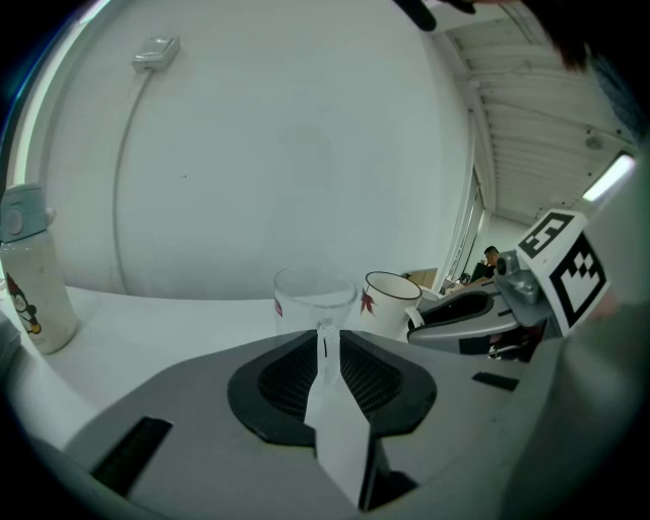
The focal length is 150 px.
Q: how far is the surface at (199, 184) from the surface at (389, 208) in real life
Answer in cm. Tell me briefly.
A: distance from the surface at (389, 208) to the surface at (199, 184) is roughly 58.8 cm
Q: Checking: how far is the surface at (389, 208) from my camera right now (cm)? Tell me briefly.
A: The distance from the camera to the surface at (389, 208) is 54.8 cm.
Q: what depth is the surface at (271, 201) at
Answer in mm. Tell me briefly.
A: The camera sees the surface at (271, 201) at a depth of 332 mm.
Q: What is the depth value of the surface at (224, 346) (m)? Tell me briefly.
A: Relative to the camera, the surface at (224, 346) sits at a depth of 0.153 m.
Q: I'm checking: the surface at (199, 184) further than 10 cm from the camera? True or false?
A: true
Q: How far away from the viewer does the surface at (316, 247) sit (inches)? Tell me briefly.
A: Seen from the camera, the surface at (316, 247) lies at a depth of 17.1 in.
